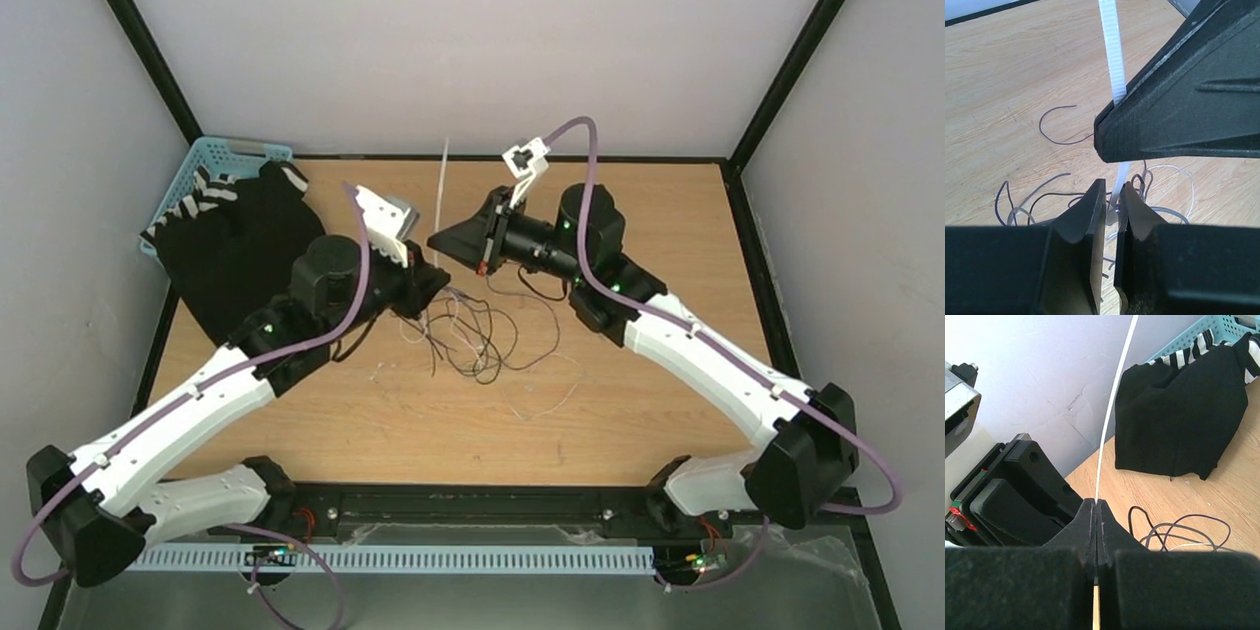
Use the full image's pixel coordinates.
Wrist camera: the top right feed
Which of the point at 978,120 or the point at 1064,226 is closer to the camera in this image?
the point at 1064,226

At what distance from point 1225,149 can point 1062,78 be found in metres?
0.479

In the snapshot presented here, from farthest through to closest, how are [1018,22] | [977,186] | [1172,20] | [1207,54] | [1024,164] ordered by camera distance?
[1172,20] > [1018,22] > [1024,164] > [977,186] > [1207,54]

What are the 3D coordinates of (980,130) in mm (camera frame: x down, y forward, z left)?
(-47, 444, 208)

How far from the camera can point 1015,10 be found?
57.1 centimetres

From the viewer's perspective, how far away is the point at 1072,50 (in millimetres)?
557

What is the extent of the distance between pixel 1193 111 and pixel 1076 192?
0.365m

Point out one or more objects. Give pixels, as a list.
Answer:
- tie [1111,45]

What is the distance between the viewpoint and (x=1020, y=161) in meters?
0.436

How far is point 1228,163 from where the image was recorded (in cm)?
51.7

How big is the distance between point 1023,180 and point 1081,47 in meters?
0.326

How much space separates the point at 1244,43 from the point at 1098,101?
1.488 feet

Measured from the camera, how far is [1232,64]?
0.077 meters

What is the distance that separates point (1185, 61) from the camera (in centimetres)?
7.4

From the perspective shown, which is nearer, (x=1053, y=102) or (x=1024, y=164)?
(x=1024, y=164)

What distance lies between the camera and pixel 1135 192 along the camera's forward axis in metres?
0.119

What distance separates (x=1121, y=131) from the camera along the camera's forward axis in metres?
0.082

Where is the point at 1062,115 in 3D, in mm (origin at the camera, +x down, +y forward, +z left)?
(-78, 487, 76)
